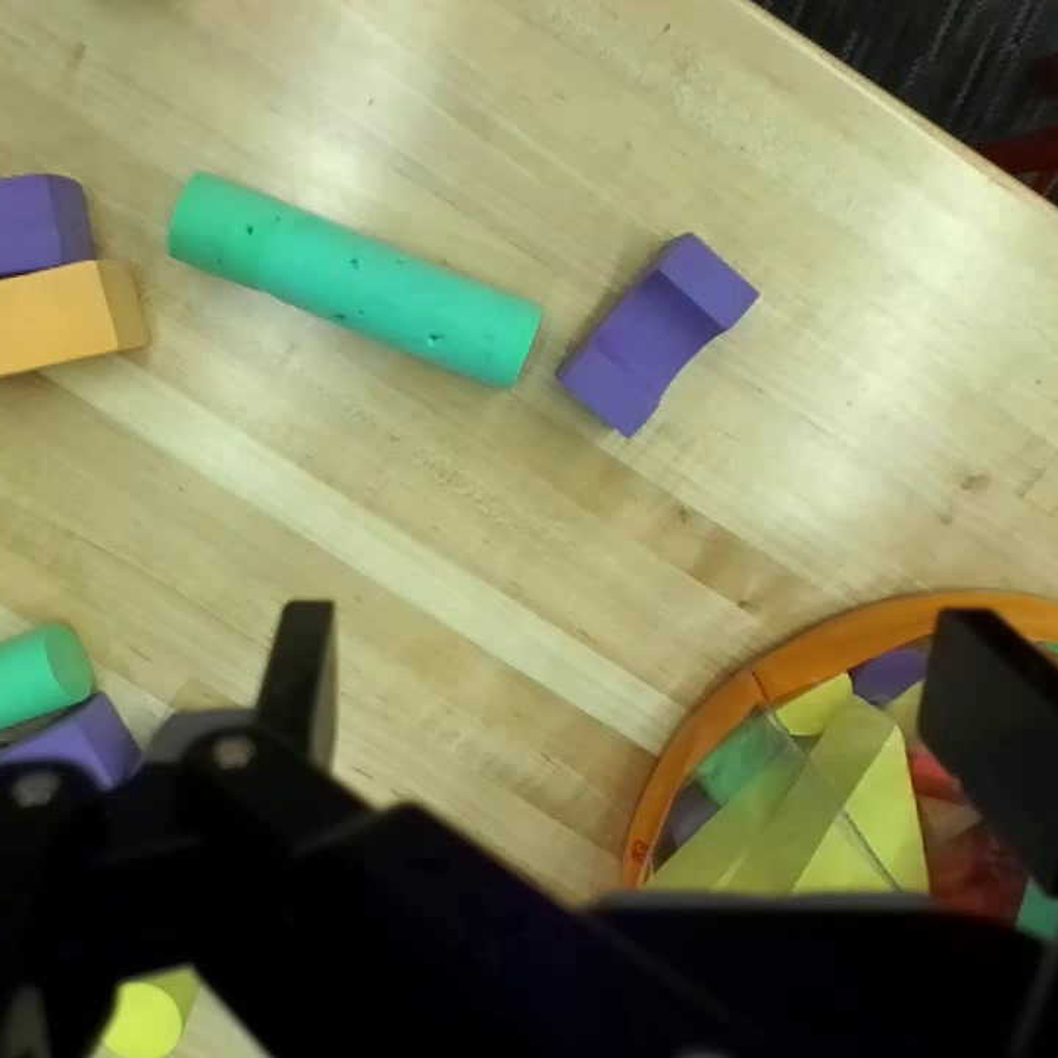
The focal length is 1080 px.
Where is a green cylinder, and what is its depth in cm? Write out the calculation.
Location: (241, 237)
Edges: (176, 209), (528, 350)
Size in pixels = sqrt((528 - 176)^2 + (350 - 209)^2) = 379 px
Real size ≈ 15.5 cm
Distance = focal length * real size / size in pixels = 1080 * 15.5 / 379 = 44.2 cm
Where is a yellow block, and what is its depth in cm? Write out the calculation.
Location: (46, 318)
Edges: (26, 275), (46, 367)
Size in pixels = sqrt((46 - 26)^2 + (367 - 275)^2) = 94 px
Real size ≈ 3.8 cm
Distance = focal length * real size / size in pixels = 1080 * 3.8 / 94 = 43.7 cm
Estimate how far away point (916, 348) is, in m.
0.466
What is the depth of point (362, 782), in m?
0.509
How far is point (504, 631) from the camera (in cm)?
49.3
